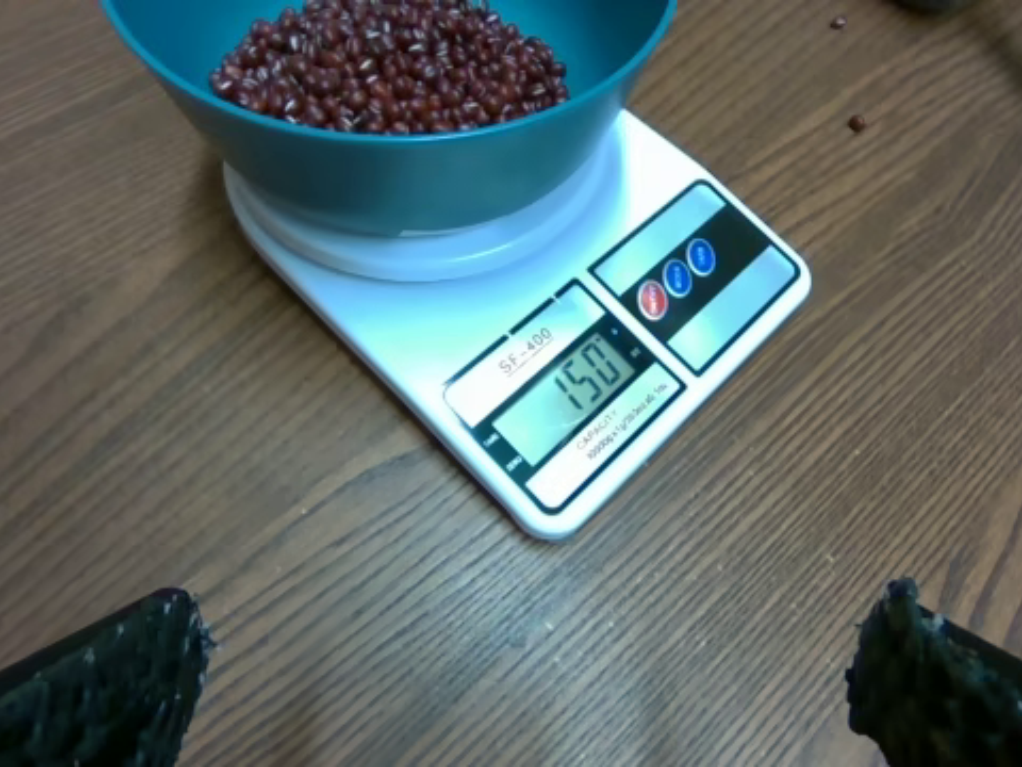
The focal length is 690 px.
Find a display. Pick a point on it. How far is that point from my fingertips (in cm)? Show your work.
Where the fingertips would meet: pixel (537, 630), depth ≈ 9.5 cm
Display: pixel (571, 390), depth ≈ 23.3 cm
Ahead = object depth - fingertip depth = 23.3 - 9.5 = 13.8 cm
Right of the fingertips ≈ 1.0 cm
Down from the fingertips ≈ -3.2 cm
Total distance = √(ahead² + right² + down²) = √(13.8² + 1.0² + (-3.2)²) = 14.2 cm
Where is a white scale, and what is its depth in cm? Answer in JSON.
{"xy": [556, 322], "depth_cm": 24.1}
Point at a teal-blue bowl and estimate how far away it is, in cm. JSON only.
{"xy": [382, 184], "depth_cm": 18.4}
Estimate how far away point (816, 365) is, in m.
0.27
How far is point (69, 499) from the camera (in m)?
0.22
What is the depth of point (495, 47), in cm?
26.0
